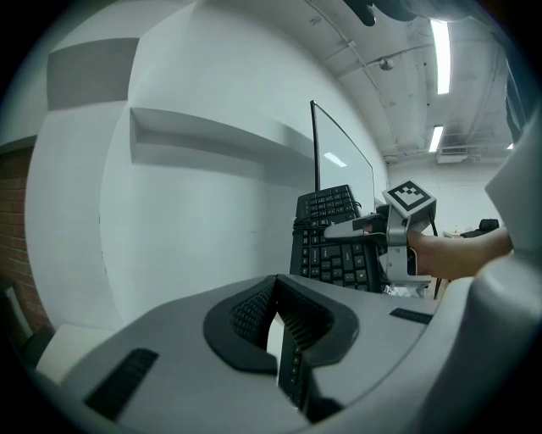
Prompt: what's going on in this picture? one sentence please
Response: a wide-angle view past a gripper with black jaws shows a black keyboard, a patterned cube and someone's arm in a white-walled room with ceiling lights.

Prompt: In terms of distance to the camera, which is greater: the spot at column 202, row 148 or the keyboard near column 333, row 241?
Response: the spot at column 202, row 148

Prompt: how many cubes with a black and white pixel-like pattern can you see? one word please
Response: one

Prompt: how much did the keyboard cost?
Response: i can't tell what the keyboard cost from a photo.

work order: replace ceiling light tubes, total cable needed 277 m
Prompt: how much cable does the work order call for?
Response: it calls for 277 m of cable.

